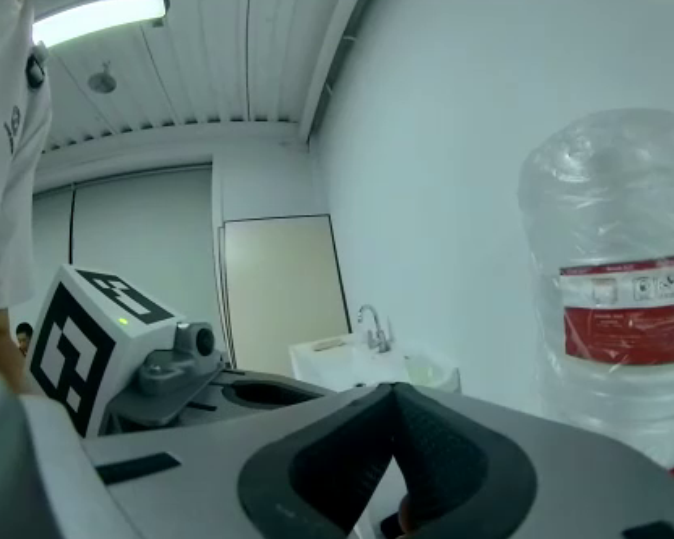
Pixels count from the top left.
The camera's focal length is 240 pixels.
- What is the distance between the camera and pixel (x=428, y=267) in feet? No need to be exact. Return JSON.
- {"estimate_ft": 3}
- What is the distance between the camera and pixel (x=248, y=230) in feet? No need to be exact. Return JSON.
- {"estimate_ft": 6}
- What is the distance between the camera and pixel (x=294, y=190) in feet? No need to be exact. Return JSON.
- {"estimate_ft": 8}
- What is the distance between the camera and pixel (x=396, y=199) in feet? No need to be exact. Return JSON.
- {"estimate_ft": 3}
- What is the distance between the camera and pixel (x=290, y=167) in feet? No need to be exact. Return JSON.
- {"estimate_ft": 8}
